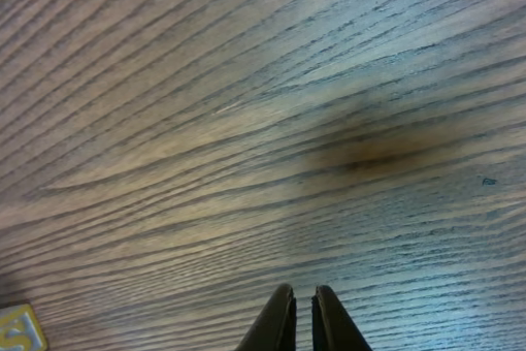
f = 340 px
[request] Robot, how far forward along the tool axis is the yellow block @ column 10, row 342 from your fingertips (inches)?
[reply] 2.2 in
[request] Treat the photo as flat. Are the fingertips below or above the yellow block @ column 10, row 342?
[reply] above
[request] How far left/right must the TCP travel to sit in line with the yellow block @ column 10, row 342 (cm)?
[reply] left: 15.9 cm
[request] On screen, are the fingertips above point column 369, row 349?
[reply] yes
